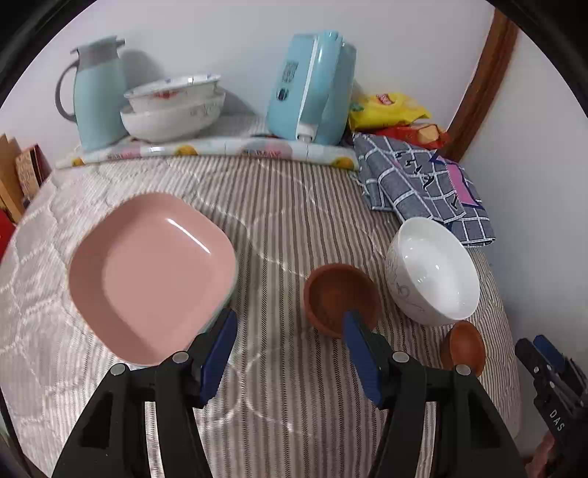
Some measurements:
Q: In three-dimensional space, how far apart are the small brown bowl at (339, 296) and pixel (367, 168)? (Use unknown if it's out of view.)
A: Measured in 3D, the distance from the small brown bowl at (339, 296) to pixel (367, 168) is 19.9cm.
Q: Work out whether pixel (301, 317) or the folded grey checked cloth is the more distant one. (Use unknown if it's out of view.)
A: Comparing pixel (301, 317) with the folded grey checked cloth, the object at greater depth is the folded grey checked cloth.
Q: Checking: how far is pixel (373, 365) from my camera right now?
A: The distance from the camera to pixel (373, 365) comes out to 7.2cm.
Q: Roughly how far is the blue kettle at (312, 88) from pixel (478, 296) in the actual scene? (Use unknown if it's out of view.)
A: The vector from the blue kettle at (312, 88) to pixel (478, 296) has a length of 31.2cm.
